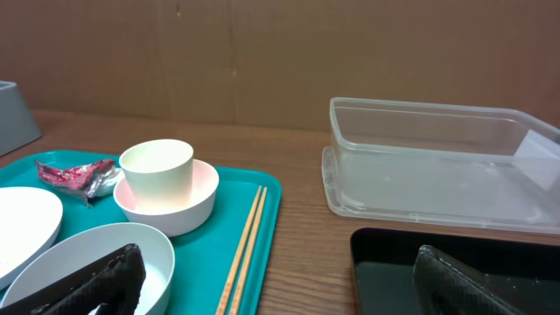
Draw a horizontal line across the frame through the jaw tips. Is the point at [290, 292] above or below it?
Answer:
Below
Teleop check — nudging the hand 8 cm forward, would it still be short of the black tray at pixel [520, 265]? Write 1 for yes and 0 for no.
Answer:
1
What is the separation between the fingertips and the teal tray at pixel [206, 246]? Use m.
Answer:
0.249 m
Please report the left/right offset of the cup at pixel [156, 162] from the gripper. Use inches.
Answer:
Left 5.6 in
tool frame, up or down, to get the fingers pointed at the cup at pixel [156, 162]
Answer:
Down
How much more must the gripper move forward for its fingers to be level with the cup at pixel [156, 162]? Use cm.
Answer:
22.4 cm
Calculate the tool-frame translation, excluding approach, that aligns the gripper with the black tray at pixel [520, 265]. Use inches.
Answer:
Right 10.0 in / down 6.1 in
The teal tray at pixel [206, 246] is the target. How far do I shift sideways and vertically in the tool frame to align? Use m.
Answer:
Left 0.081 m / down 0.155 m
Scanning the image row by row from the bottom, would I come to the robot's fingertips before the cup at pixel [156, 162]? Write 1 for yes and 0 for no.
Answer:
1
